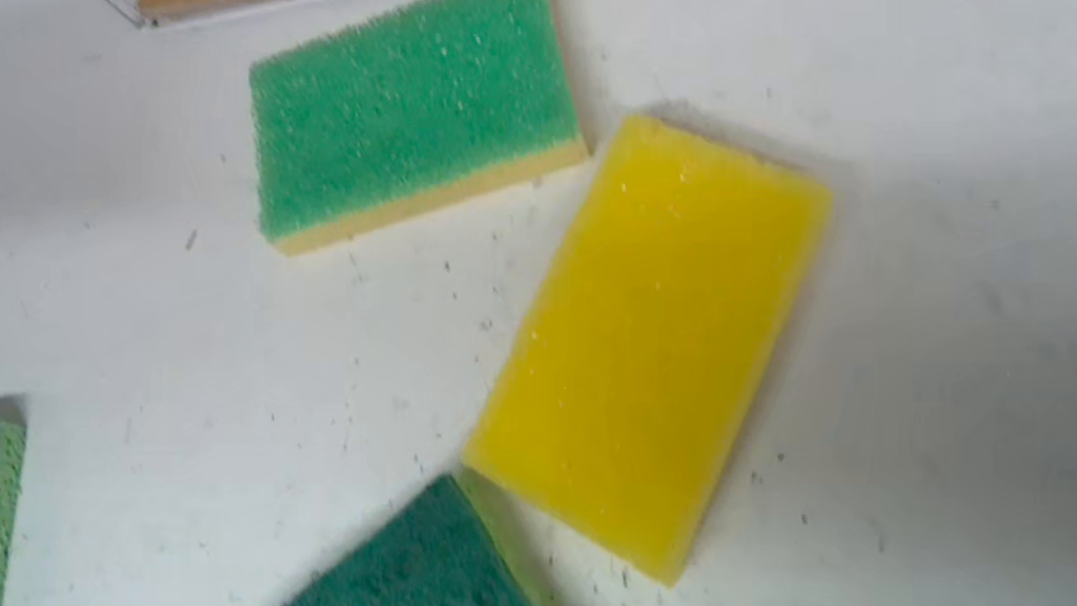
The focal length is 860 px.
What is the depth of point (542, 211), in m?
0.292
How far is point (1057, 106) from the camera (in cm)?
25.5
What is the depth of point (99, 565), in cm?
29.7
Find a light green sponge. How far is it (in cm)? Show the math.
Location: (410, 101)
Endpoints: (256, 159), (565, 59)
Apparent size = sqrt((565 - 256)**2 + (159 - 59)**2) = 325 px
True size ~ 11.6 cm
Distance from the camera = focal length * true size / apparent size = 860 * 11.6 / 325 = 30.7 cm
